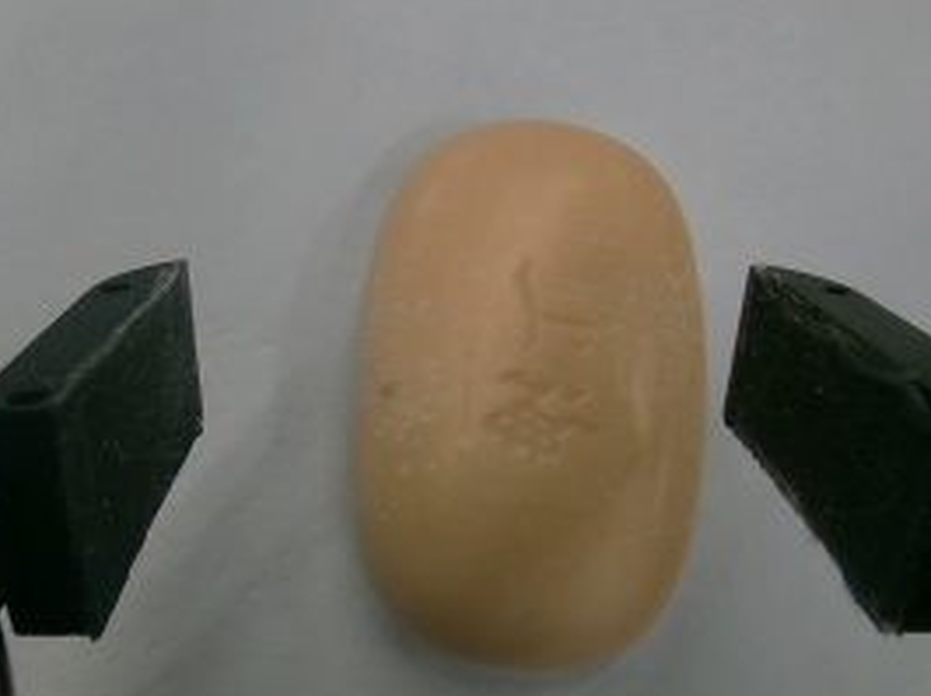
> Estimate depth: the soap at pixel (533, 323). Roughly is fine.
approximately 122 mm
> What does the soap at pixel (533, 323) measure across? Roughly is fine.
approximately 56 mm
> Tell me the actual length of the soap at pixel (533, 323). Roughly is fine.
approximately 91 mm
